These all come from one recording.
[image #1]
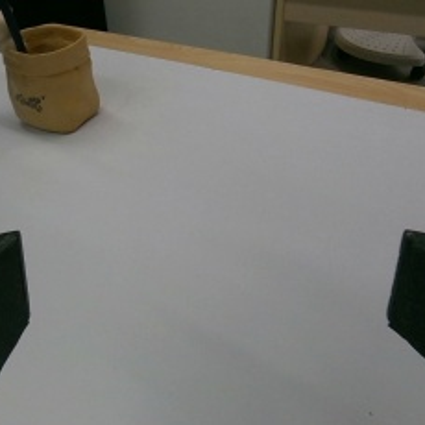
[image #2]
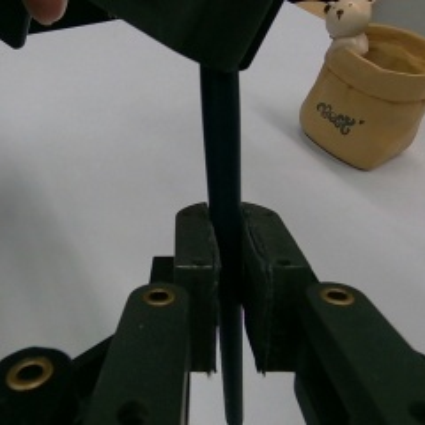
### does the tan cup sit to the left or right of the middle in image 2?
right

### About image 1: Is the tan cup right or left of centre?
left

